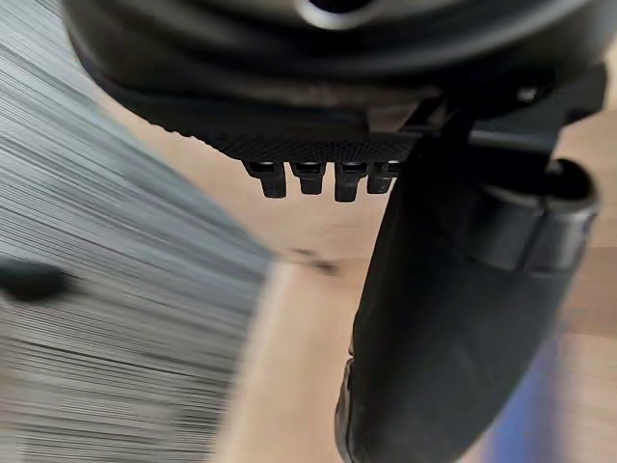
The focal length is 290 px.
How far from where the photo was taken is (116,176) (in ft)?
1.771

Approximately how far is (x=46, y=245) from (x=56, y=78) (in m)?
0.286

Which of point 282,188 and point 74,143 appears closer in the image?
point 282,188

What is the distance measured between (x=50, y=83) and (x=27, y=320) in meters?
0.395

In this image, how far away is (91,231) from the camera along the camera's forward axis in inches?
20.12

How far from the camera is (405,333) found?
0.055 m

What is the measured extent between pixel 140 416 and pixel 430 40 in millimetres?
712

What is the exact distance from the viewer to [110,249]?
1.735ft

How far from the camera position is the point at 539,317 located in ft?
0.160

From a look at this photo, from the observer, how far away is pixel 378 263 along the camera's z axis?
61 millimetres

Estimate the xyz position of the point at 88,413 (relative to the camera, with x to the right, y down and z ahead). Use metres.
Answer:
(-0.404, 0.293, 0.494)

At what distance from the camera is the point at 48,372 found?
46.4cm

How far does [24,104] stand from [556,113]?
0.694 m

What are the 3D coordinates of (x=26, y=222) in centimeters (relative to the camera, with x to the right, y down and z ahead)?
(-47.2, -3.5, 45.6)

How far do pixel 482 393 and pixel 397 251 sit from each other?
1.30 inches

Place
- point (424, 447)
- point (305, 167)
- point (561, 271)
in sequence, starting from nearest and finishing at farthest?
point (561, 271) < point (424, 447) < point (305, 167)

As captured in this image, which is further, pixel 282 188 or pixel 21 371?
pixel 21 371

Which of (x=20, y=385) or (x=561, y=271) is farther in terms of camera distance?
(x=20, y=385)

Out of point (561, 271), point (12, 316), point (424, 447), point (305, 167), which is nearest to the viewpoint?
point (561, 271)

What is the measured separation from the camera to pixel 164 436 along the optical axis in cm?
56.7

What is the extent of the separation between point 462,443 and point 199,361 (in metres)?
0.660

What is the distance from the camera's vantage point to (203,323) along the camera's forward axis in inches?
24.75

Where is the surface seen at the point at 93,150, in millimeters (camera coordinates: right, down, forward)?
(-409, -168, 517)
